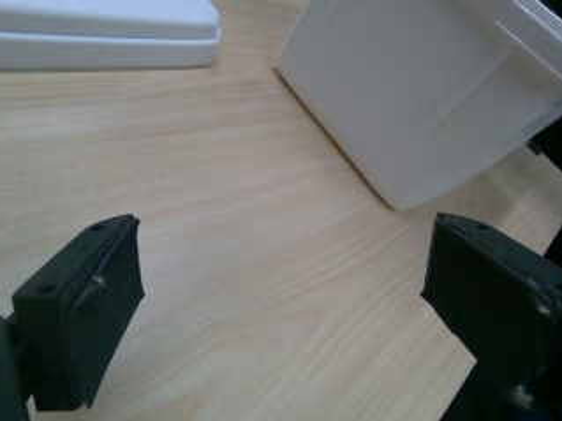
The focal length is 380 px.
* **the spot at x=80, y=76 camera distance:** 7.9 in
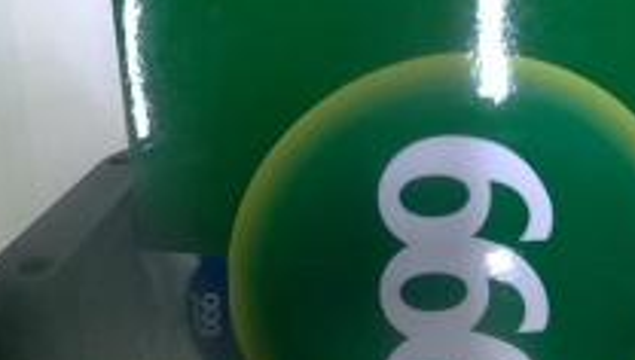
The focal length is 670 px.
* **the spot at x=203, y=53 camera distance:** 2.9 in
